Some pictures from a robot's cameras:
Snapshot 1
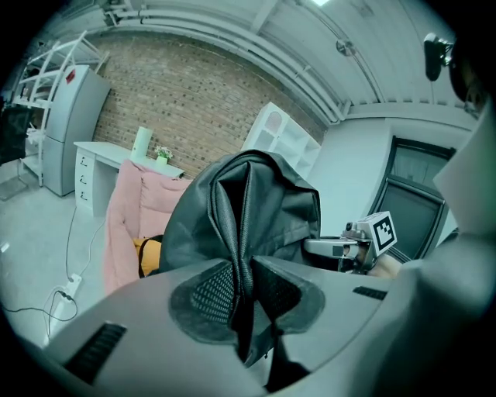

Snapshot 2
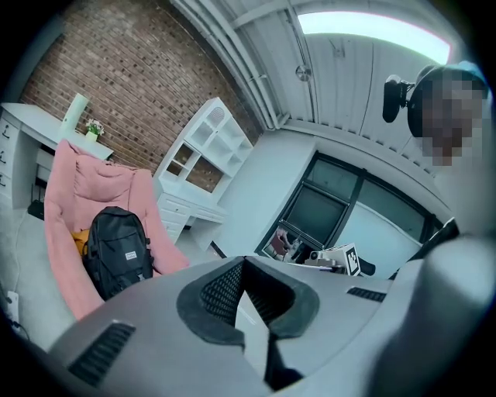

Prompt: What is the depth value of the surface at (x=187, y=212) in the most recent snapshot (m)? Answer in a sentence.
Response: It's about 1.16 m away.

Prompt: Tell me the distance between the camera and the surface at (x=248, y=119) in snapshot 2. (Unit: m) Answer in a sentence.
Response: The depth is 1.91 m.

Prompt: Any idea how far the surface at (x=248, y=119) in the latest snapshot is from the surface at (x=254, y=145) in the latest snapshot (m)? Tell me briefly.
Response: Just about 0.56 m.

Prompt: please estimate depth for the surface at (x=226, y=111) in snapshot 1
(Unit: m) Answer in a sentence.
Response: Its depth is about 1.26 m.

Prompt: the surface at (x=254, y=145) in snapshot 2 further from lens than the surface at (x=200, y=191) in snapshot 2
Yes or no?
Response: Yes.

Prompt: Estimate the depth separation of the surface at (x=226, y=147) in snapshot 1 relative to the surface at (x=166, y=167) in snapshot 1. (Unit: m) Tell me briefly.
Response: Around 0.31 m deeper.

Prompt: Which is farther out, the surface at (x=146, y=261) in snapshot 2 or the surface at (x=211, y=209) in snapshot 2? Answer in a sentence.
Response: The surface at (x=211, y=209) in snapshot 2 is farther.

